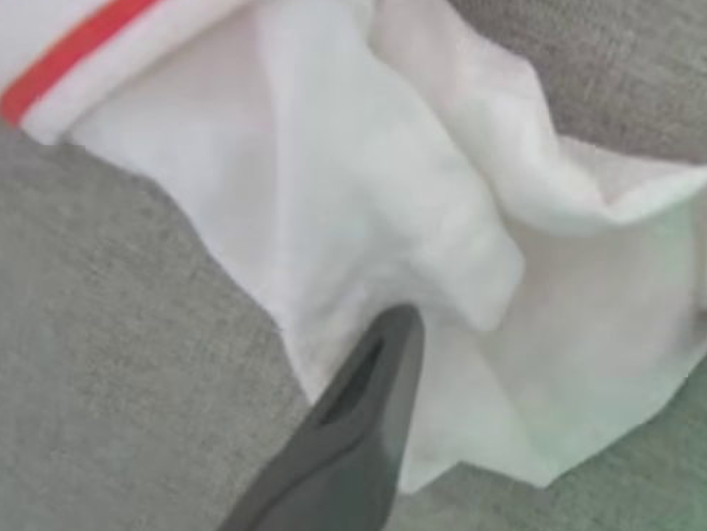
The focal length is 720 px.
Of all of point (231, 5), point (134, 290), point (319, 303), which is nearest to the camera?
point (231, 5)

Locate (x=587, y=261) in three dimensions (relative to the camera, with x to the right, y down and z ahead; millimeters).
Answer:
(32, 0, 97)

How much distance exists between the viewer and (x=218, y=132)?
0.091 meters

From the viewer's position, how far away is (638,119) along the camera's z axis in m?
0.103

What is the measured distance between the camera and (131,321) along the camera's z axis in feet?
0.498

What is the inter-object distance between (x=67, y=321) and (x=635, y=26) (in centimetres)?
12.1

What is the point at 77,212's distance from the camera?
6.04 inches

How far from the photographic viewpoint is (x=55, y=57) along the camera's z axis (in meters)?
0.090

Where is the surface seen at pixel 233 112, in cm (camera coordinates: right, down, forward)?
(-1.3, -1.8, 8.9)

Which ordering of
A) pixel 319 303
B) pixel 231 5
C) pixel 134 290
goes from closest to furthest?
pixel 231 5, pixel 319 303, pixel 134 290

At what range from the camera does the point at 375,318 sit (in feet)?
0.329

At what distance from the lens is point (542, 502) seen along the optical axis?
11.9cm

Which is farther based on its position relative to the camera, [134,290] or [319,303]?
[134,290]

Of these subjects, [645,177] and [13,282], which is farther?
[13,282]

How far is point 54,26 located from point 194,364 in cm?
7.3

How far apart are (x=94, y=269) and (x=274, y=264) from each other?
67mm

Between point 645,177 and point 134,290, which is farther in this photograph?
point 134,290

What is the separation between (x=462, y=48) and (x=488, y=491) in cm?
7.4

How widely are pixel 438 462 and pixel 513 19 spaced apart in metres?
0.071

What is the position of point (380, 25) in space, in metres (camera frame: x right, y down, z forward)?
(0.003, -0.030, 0.090)

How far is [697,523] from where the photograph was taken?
0.108 m

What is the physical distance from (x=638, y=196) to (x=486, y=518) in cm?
6.6

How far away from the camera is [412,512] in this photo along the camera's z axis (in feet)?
0.430
